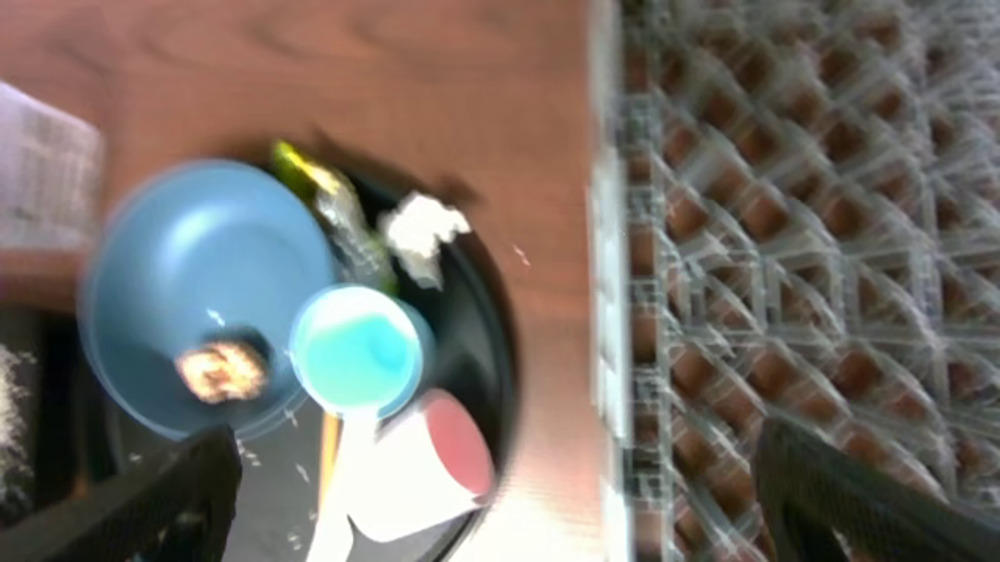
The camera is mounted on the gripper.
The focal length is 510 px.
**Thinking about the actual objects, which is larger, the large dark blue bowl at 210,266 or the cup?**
The large dark blue bowl

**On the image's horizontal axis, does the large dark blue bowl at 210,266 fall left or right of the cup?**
Left

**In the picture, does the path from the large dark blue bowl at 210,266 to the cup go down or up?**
Down

